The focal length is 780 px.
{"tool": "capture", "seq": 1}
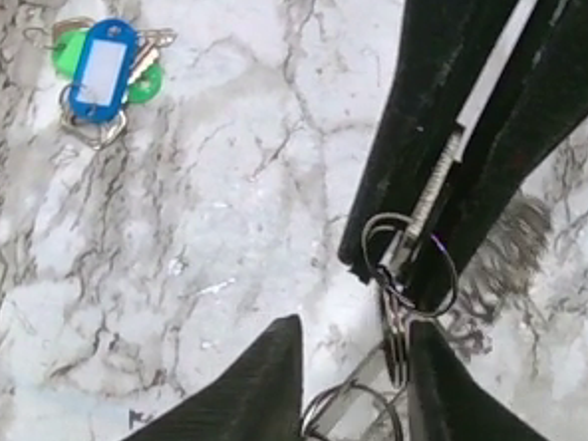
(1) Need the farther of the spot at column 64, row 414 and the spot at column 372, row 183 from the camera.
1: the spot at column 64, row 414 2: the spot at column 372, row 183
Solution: 1
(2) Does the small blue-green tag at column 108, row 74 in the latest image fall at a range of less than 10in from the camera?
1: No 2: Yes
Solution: 1
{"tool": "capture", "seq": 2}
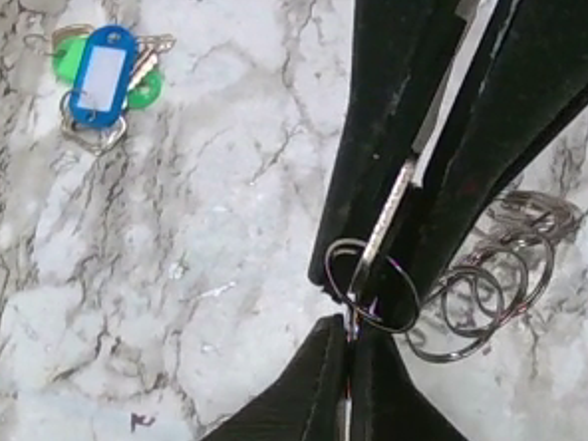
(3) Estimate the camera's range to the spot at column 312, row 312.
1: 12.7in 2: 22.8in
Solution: 1
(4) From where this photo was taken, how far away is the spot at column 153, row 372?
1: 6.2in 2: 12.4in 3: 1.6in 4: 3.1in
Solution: 2
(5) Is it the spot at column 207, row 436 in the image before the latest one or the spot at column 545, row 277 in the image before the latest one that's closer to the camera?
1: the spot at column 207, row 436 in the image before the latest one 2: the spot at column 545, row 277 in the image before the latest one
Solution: 1
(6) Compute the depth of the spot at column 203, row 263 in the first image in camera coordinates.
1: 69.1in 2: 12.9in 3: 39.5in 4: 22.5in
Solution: 2
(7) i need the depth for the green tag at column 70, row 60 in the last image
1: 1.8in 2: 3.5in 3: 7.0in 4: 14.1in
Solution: 4
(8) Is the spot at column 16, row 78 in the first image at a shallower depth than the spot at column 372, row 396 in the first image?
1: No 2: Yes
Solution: 1
